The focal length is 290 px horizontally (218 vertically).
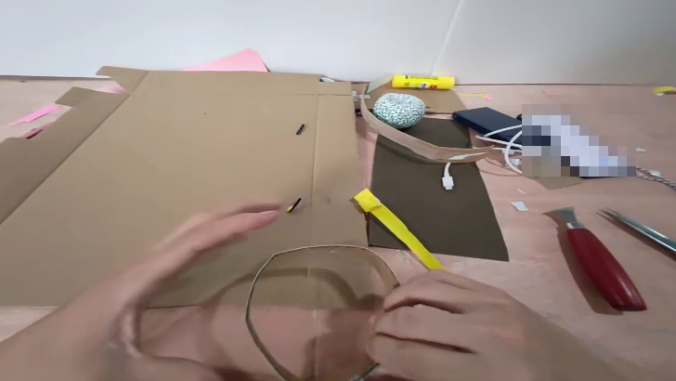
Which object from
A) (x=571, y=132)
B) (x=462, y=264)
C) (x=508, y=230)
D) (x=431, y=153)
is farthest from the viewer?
(x=571, y=132)

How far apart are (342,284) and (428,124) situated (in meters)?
0.346

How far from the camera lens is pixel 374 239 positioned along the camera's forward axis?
318 millimetres

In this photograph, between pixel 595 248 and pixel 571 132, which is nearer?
pixel 595 248

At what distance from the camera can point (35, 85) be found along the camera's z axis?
0.524 metres

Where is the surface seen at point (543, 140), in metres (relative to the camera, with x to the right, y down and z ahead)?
(0.327, -0.108, 0.462)

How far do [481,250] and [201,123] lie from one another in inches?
16.49

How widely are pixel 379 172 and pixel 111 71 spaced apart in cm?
55.1

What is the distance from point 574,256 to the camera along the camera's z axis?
1.041 feet

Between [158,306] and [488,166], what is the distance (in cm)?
42.2

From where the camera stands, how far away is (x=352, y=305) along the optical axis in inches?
10.93

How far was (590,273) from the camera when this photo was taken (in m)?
0.298

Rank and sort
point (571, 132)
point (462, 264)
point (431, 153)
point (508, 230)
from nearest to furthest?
point (462, 264) → point (508, 230) → point (431, 153) → point (571, 132)

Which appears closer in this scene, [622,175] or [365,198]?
[365,198]

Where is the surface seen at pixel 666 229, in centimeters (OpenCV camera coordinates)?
(36.3, 5.4, 34.4)

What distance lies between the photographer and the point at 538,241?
33.1 cm

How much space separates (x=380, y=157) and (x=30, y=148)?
0.478 meters

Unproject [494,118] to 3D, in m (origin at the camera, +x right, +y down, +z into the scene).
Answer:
(0.246, -0.151, 0.447)

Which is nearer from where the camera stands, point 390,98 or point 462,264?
point 462,264

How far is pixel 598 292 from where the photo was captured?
29.2cm

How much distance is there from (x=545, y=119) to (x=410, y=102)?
228mm

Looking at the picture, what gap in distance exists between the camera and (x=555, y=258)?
0.319 metres

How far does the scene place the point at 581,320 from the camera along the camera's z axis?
28.2 centimetres
